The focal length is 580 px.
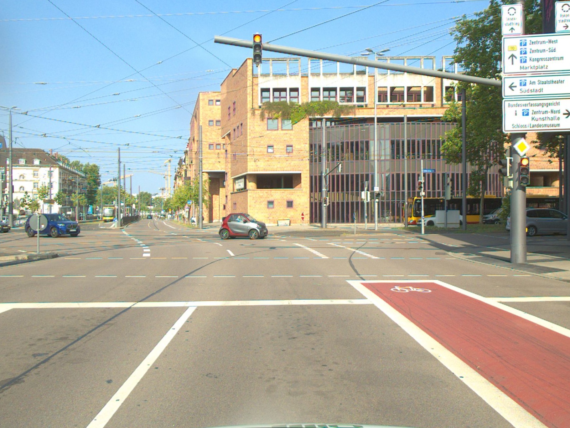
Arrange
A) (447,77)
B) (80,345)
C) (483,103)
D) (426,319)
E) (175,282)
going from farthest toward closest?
(483,103), (447,77), (175,282), (426,319), (80,345)

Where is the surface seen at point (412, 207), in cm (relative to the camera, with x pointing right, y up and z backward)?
(1255, 58, -5660)

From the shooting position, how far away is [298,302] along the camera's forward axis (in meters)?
9.79

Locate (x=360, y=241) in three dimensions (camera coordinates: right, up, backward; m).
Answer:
(3.89, -1.38, -29.71)

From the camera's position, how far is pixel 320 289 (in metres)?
11.6

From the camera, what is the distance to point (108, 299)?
10068mm

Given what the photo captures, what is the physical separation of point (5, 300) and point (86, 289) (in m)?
1.68

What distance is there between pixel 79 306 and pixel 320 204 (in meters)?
66.3

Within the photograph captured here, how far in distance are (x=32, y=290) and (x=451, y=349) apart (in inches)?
315

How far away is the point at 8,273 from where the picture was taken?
46.1 ft

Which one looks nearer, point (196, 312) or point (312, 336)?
point (312, 336)

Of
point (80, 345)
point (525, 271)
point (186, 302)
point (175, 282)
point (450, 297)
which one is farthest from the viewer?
point (525, 271)

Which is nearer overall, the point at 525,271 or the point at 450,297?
the point at 450,297

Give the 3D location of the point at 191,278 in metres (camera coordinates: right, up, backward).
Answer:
(-2.15, -1.42, -13.31)

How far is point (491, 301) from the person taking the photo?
33.1ft

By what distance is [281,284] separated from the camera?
1227cm

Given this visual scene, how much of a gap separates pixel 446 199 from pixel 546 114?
1231 inches

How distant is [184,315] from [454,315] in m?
3.99

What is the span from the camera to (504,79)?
18.1m

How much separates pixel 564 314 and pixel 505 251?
14341 mm

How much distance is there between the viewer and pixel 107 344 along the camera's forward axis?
21.9 ft

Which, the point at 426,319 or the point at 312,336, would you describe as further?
the point at 426,319

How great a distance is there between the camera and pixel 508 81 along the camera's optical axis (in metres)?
18.1
